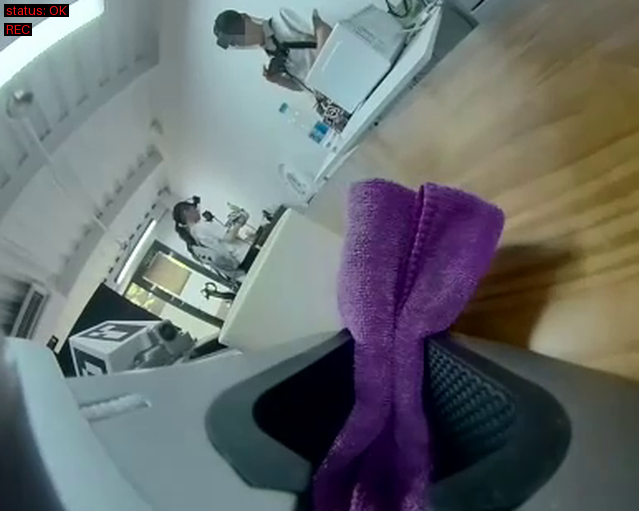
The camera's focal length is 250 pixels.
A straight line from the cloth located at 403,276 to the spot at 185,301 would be 5.66 m long.
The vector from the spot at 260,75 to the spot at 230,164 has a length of 1.50 m.
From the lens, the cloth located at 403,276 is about 0.10 m away.
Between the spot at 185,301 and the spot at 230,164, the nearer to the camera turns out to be the spot at 230,164.
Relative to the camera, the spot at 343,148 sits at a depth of 0.74 m.
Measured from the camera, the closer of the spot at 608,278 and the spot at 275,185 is the spot at 608,278.
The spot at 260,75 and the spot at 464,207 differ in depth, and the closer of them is the spot at 464,207.
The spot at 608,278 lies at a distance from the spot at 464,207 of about 0.06 m.
